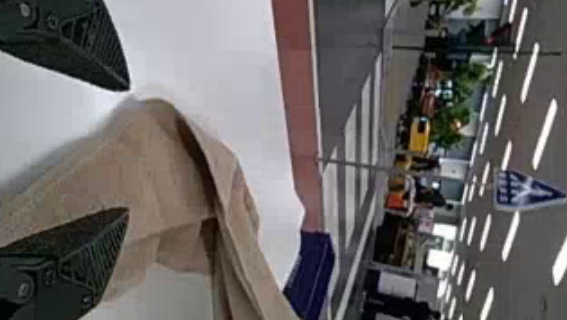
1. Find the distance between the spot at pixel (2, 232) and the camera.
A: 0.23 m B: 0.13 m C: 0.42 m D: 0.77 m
A
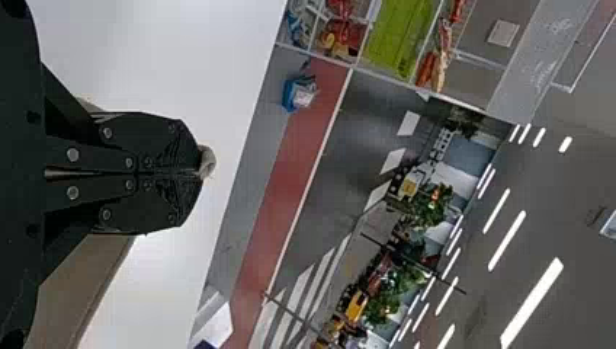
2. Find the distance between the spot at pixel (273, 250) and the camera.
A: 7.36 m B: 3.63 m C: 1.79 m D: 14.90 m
B
